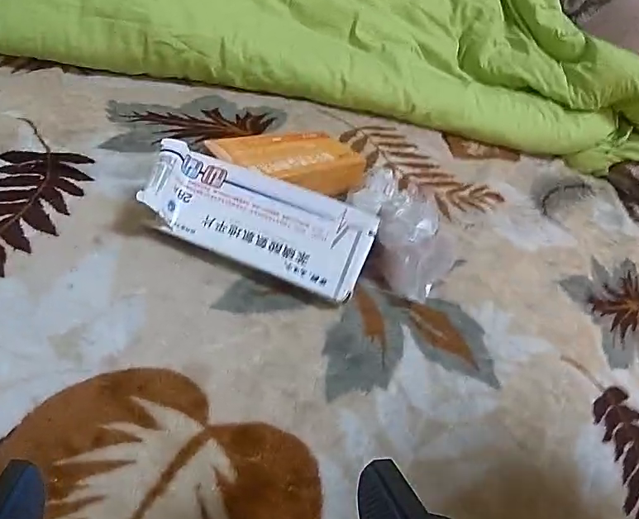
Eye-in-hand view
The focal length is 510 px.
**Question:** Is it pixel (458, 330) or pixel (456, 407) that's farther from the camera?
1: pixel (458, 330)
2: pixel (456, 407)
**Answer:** 1

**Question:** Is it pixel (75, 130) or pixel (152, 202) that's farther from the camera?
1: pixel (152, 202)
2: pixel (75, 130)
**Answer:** 2

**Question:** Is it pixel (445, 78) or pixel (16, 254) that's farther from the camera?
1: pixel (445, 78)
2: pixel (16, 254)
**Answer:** 1

